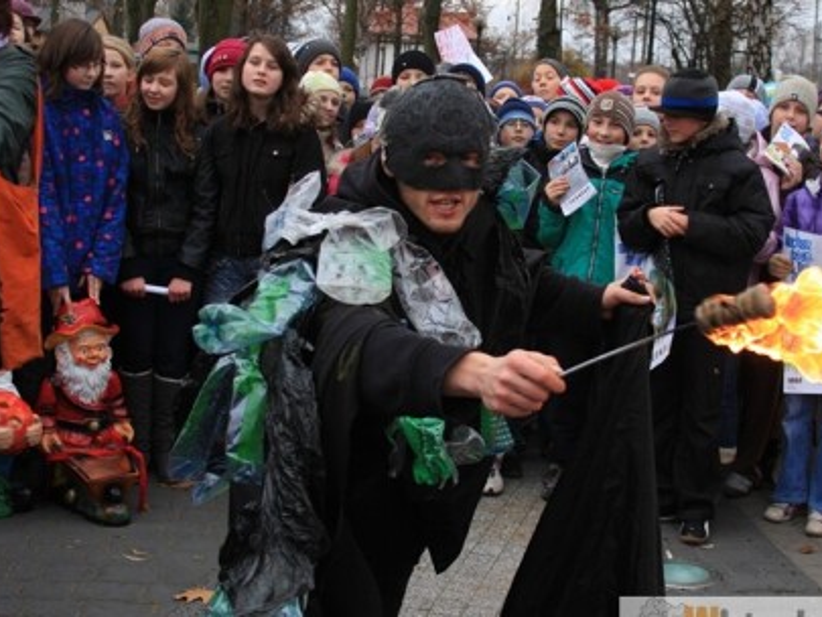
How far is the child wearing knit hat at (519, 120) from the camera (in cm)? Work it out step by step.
Opposite edges: (516, 98), (516, 148)
True size ≈ 31.6 cm
Size in pixels = 148 − 98 = 50 px
Focal length ≈ 1110 px
Depth = focal length × true size ÷ size in pixels = 1110 × 31.6 ÷ 50 = 701.5 cm
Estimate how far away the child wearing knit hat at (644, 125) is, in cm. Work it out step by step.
Opposite edges: (646, 107), (642, 149)
True size ≈ 27.0 cm
Size in pixels = √((646 − 642)² + (149 − 107)²) = 42 px
Depth = focal length × true size ÷ size in pixels = 1110 × 27.0 ÷ 42 = 713.6 cm
